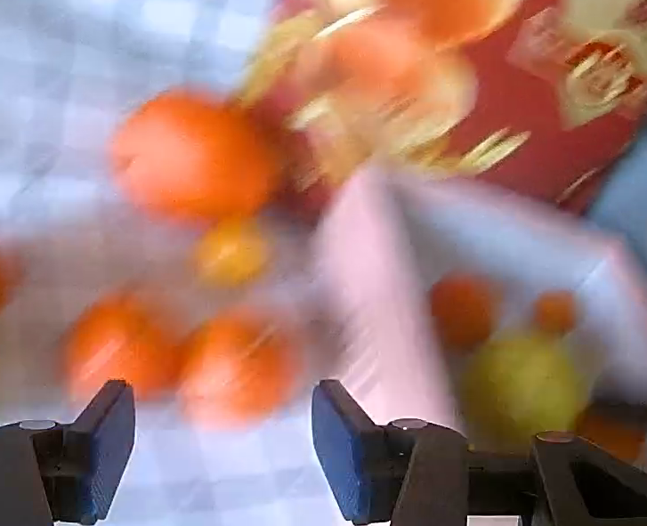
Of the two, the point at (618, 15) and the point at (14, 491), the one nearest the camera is the point at (14, 491).
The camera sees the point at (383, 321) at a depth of 11 in.
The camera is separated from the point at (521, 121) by 14 in.
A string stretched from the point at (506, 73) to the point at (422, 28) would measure 2 in.
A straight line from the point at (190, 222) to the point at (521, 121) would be 7 in long.
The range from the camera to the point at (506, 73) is 13 in.
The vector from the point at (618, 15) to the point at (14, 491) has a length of 14 in.
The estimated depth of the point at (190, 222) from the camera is 13 in.
